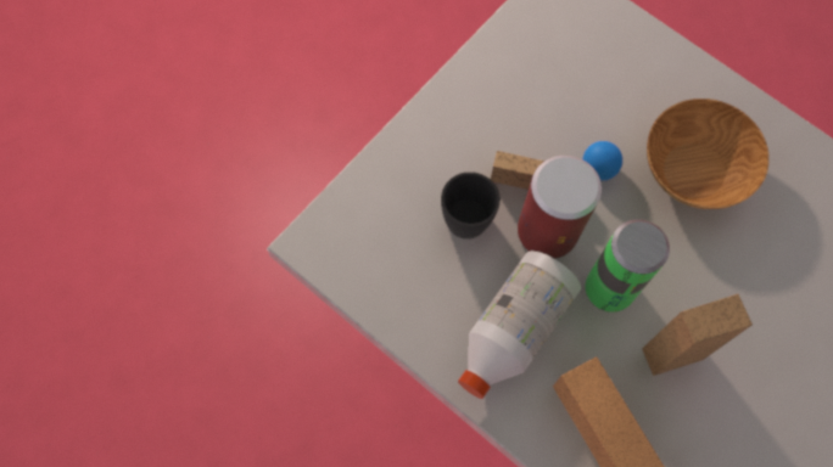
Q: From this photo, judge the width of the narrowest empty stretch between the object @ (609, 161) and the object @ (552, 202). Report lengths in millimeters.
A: 40mm
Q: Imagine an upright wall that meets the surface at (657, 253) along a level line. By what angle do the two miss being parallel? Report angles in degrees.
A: 89 deg
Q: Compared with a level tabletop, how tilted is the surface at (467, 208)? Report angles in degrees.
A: 0 deg
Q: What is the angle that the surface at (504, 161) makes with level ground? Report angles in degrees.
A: 1 deg
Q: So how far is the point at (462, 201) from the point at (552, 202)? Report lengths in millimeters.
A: 147mm
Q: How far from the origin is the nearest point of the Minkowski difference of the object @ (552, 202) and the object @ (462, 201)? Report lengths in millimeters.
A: 24mm
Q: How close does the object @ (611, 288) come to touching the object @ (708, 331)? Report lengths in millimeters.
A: 44mm
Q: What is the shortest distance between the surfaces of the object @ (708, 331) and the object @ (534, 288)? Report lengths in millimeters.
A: 84mm
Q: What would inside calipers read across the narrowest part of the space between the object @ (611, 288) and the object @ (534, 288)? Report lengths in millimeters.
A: 13mm
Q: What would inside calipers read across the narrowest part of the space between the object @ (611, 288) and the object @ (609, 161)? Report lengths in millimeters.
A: 90mm
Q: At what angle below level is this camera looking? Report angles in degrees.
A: 69 deg
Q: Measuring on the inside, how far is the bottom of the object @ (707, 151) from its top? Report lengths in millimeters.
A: 46mm
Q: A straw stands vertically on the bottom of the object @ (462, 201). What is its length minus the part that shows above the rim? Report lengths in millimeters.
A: 51mm
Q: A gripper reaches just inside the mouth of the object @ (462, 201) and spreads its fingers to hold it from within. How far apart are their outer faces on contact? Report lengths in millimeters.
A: 55mm
